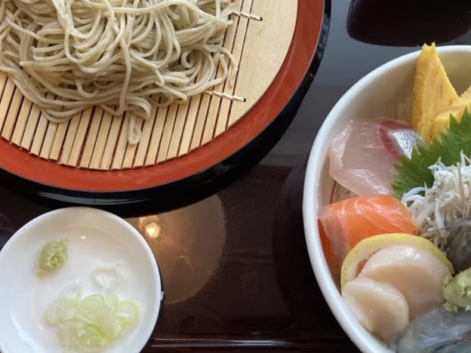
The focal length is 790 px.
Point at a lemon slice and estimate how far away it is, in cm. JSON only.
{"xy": [381, 244], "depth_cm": 35.5}
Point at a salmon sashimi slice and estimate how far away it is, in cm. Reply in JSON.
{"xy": [361, 223], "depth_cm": 36.8}
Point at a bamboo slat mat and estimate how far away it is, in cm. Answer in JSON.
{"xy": [171, 121], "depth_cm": 45.5}
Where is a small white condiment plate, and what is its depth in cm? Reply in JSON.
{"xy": [80, 267], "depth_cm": 41.3}
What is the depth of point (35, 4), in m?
0.472
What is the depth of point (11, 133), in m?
0.448
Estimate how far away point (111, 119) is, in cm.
45.9
